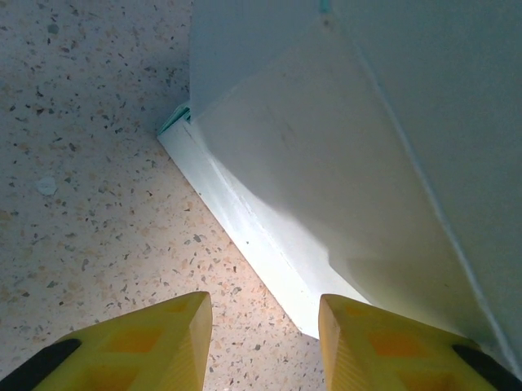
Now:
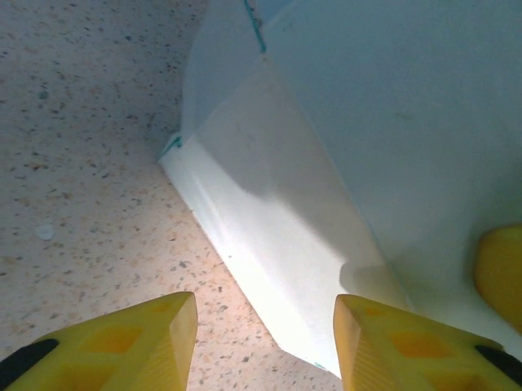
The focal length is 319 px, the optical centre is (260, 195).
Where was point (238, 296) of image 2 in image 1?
[253, 277]
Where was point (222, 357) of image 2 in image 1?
[233, 343]
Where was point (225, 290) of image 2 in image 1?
[240, 270]
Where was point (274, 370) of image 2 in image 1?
[285, 360]
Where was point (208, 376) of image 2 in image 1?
[218, 364]
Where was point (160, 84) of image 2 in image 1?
[181, 39]
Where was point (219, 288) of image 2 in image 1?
[234, 268]
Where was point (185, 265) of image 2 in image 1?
[200, 240]
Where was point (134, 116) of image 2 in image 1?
[153, 69]
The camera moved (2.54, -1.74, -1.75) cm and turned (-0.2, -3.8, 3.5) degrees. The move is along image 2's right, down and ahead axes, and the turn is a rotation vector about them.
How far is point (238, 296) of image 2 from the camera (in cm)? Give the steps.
Match in image 1: (253, 277)
Lens distortion: small
Corrected for the turn = (253, 277) rotated by (0.2, 3.8, -3.5) degrees = (279, 276)
Shift in x = 279 - 238 = 41 px
Pixels from centre = 279 - 260 = 19 px
Depth = (focal length * move right - pixels from centre * move ahead) / shift = (319 * 2.54 - 19 * (-1.75)) / 41 = (810.26 - (-33.25)) / 41 = 843.51 / 41 = 20.6 cm
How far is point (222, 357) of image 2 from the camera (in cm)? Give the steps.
Match in image 1: (233, 343)
Lens distortion: small
Corrected for the turn = (233, 343) rotated by (0.2, 3.8, -3.5) degrees = (263, 342)
Shift in x = 263 - 222 = 41 px
Pixels from centre = 263 - 260 = 3 px
Depth = (focal length * move right - pixels from centre * move ahead) / shift = (319 * 2.54 - 3 * (-1.75)) / 41 = (810.26 - (-5.25)) / 41 = 815.51 / 41 = 19.9 cm
